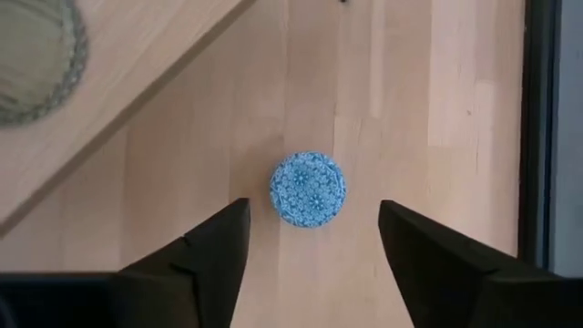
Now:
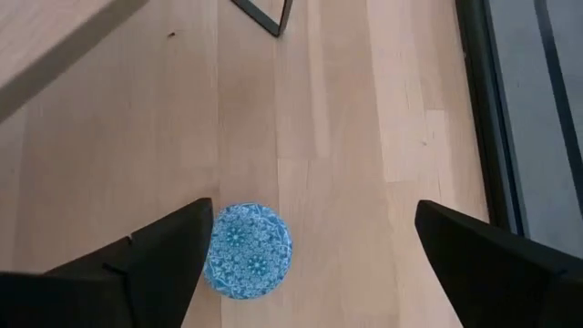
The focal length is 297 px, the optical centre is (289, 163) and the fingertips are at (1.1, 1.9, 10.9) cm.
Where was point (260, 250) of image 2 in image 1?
[320, 190]
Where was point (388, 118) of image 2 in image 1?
[439, 87]
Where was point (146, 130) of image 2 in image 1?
[224, 84]
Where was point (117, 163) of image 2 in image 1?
[200, 111]
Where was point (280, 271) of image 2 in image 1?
[334, 208]
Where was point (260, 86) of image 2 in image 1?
[325, 48]
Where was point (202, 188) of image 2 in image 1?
[268, 137]
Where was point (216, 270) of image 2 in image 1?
[284, 202]
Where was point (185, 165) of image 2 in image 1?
[255, 116]
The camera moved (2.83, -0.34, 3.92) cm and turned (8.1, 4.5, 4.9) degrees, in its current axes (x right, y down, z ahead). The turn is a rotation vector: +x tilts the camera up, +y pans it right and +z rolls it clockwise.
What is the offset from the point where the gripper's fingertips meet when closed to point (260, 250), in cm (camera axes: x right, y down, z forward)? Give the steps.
Match in image 1: (320, 190)
Lens distortion: small
Corrected for the turn = (320, 190) rotated by (-8.1, -4.5, -4.9) degrees = (301, 231)
Parallax in x = 301 − 260 = 41 px
Pixels from centre = 301 − 289 = 12 px
Depth = (focal length × move right − pixels from centre × move ahead) / parallax = (297 × 2.83 − 12 × 3.92) / 41 = (840.51 − 47.04) / 41 = 793.47 / 41 = 19.4 cm
Right of the camera = (x − centre x) × depth / focal length = (260 − 289) × 19.4 / 297 = -1.9 cm
Down from the camera = (y − centre y) × depth / focal length = (250 − 163) × 19.4 / 297 = 5.7 cm
From the fingertips = (right, down, depth) − fingertips = (-1.9, 5.7, 19.4) − (1.1, 1.9, 10.9) = (-3.0, 3.8, 8.5) cm
Would the fingertips close on that exact spot? no
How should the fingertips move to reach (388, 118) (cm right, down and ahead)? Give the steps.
Match in image 1: (439, 87)
Lens distortion: small, but the point shifts too little to triangulate reliably
Estimated depth ≈ 27.3 cm
Right of the camera = (x − centre x) × depth / focal length = (388 − 289) × 27.3 / 297 = 9.1 cm
Down from the camera = (y − centre y) × depth / focal length = (118 − 163) × 27.3 / 297 = -4.1 cm
From the fingertips = (right, down, depth) − fingertips = (9.1, -4.1, 27.3) − (1.1, 1.9, 10.9) = (8.0, -6.0, 16.4) cm
Would the fingertips close on that exact spot? no
